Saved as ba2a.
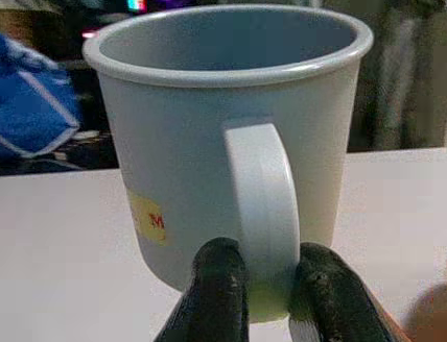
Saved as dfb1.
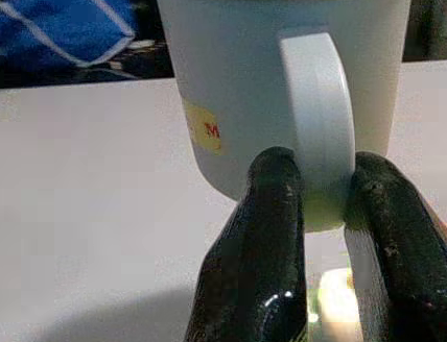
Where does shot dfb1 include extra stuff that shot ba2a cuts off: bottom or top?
bottom
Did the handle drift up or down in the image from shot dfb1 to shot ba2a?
down
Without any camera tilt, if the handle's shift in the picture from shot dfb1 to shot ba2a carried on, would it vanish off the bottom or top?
bottom
